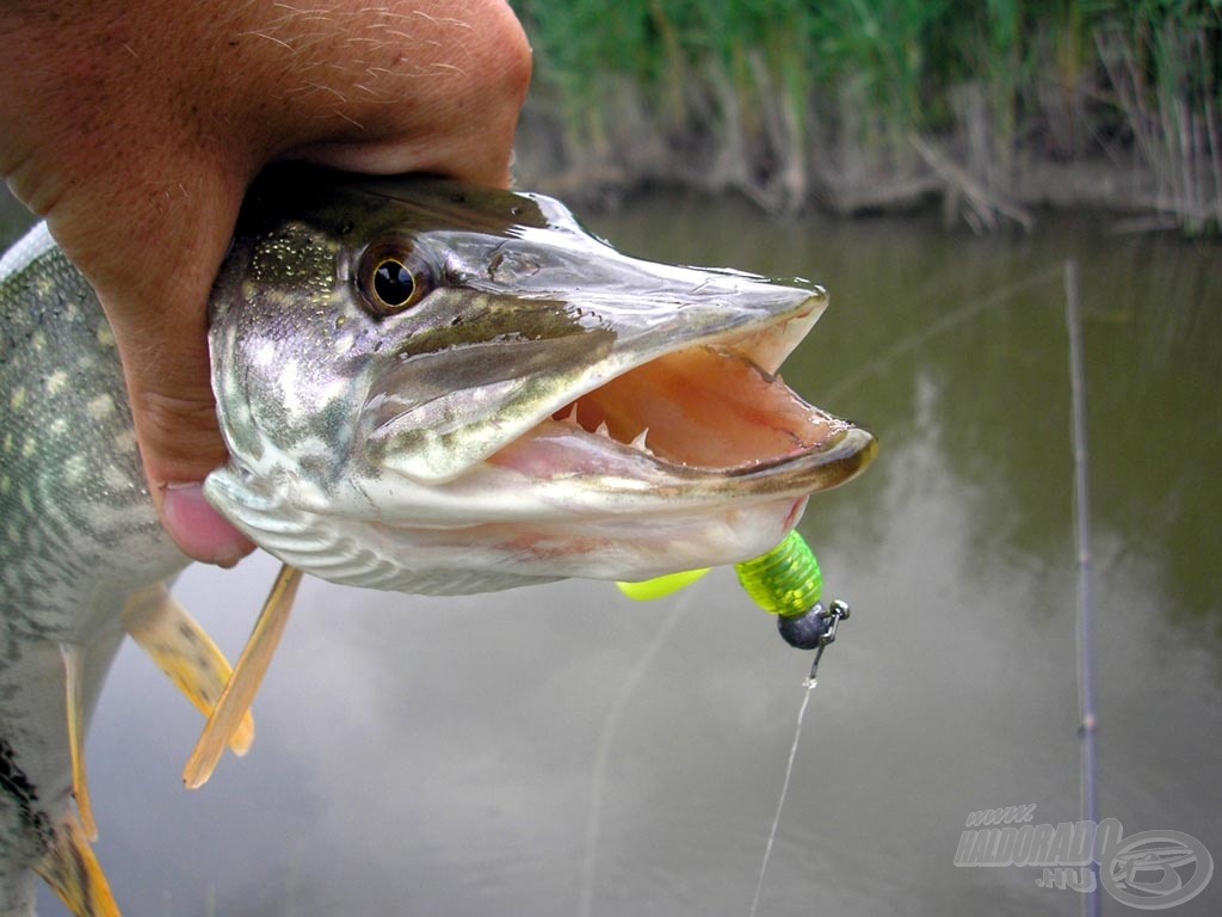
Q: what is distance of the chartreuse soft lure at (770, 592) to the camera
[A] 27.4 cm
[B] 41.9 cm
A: [A]
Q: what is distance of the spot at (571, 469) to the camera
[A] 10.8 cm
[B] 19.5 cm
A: [B]
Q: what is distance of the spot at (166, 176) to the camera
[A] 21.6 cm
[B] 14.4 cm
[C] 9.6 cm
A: [A]
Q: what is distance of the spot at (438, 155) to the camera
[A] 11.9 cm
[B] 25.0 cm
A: [B]
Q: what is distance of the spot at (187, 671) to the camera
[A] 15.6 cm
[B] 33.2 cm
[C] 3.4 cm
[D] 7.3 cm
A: [B]
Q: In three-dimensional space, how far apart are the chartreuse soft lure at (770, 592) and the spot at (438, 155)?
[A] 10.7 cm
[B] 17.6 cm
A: [A]
